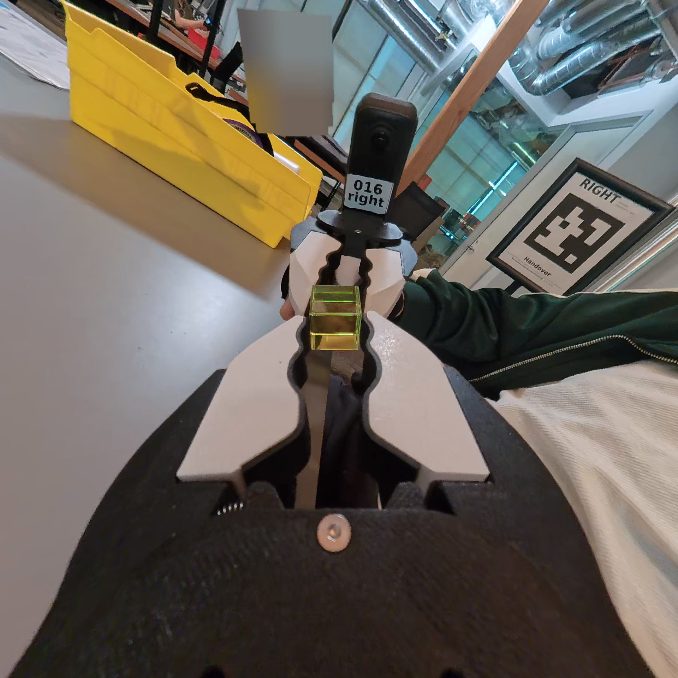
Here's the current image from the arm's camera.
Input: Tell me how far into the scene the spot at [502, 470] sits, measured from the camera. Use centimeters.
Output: 6.4 cm
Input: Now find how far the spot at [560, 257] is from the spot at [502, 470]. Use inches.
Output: 37.2 in
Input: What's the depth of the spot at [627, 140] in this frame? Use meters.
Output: 2.275 m
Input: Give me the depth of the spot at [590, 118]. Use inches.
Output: 110.0 in
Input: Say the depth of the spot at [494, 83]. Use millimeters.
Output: 3986 mm
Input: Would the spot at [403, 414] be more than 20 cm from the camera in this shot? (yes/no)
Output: No
